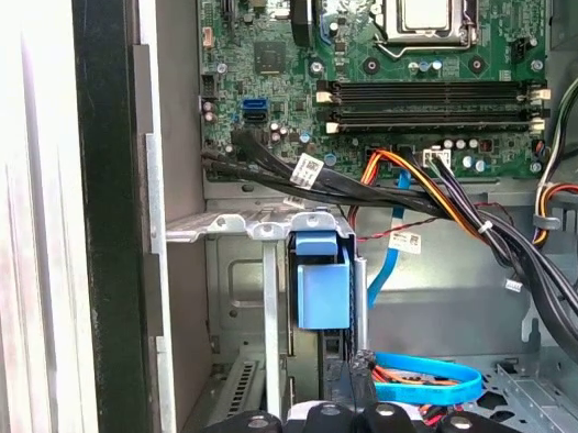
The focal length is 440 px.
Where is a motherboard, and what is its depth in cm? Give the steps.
Position in the image: (346, 50)
Opposite edges: (201, 59), (544, 59)
Apparent span = 544 - 201 = 343 px
True span: about 24.2 cm
Distance = focal length * true span / apparent span = 440 * 24.2 / 343 = 31.0 cm
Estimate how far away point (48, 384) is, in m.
0.340
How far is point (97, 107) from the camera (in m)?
0.150
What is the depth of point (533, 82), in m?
0.297
